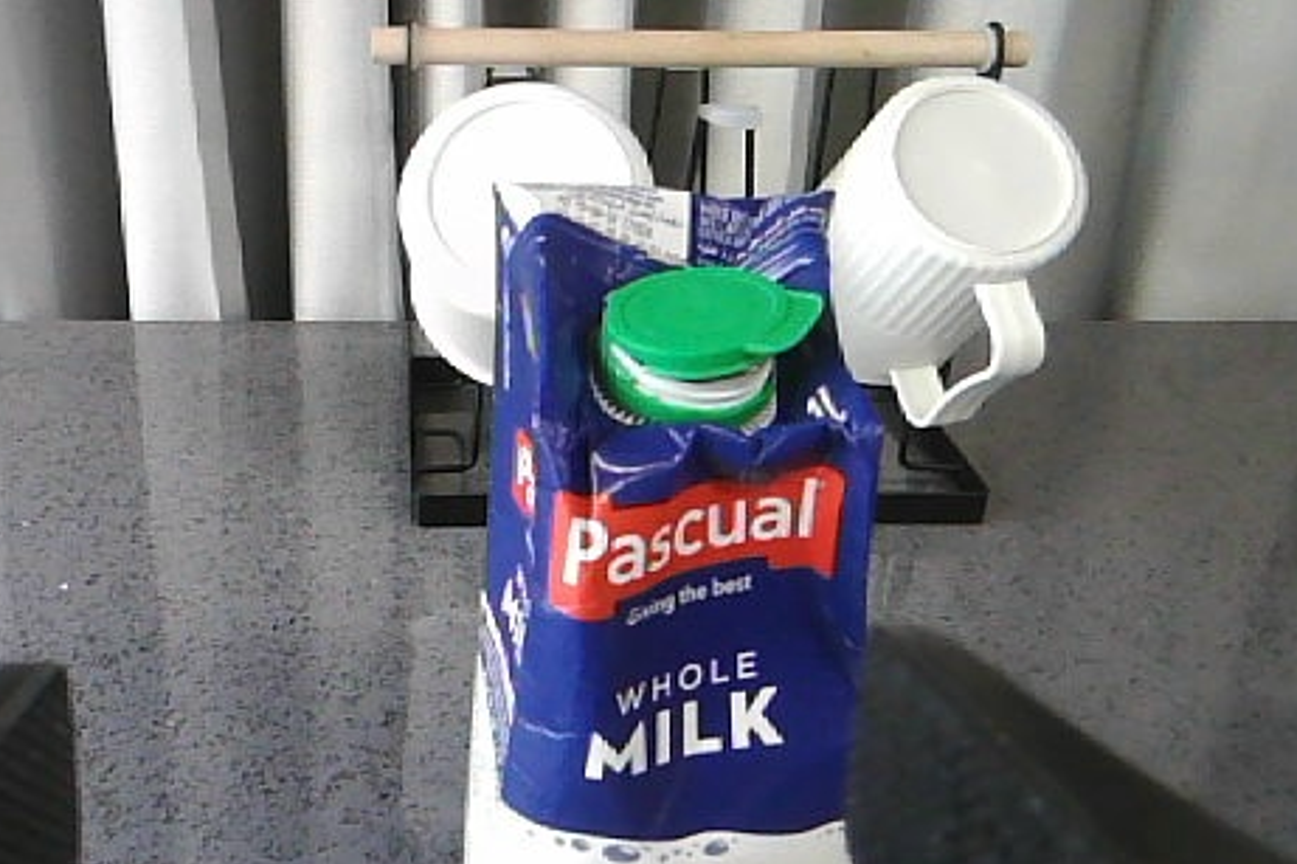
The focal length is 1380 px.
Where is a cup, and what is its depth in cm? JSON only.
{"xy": [960, 192], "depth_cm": 45.7}
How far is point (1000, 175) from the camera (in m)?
0.461
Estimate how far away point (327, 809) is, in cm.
39.1
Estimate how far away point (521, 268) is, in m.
0.240
